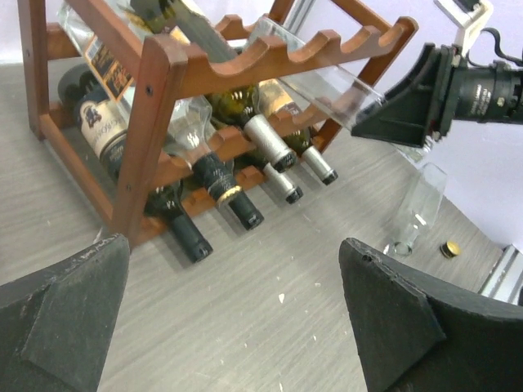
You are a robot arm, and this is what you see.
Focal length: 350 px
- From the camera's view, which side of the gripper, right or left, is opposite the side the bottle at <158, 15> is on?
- Right
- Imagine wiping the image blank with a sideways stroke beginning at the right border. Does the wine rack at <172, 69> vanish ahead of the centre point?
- No
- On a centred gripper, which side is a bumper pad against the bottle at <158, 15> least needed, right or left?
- Right
